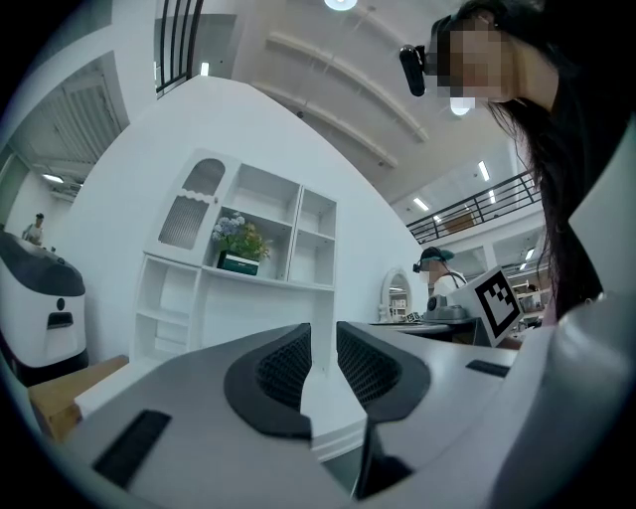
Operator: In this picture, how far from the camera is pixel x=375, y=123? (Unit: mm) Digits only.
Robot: 3927
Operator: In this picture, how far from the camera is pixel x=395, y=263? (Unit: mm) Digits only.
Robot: 1625
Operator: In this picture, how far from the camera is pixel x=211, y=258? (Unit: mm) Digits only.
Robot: 690
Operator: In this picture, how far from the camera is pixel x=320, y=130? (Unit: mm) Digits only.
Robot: 4171
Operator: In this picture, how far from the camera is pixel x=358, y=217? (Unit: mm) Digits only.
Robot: 1520
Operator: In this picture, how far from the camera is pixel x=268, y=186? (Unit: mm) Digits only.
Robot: 957
